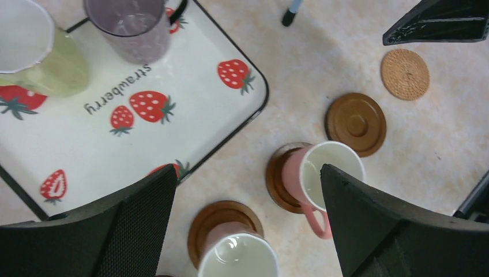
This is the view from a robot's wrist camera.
Input: How much space is there between your fingertips and the bare ringed brown coaster at 355,125, in mm? Format: JSON
Output: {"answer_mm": 326}
Input: how much distance between gripper fingers and the white rectangular tray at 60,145
(in mm) Format: JSON
Output: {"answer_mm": 318}
Input: how much do we shift the wrist sideways to center the fingers on the tan woven coaster at 405,72
(in mm) Format: JSON Positive means left.
Output: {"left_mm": -286}
Input: How far is the pink cup at 330,152 from the end effector fingertips, in mm? Format: JSON
Output: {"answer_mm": 186}
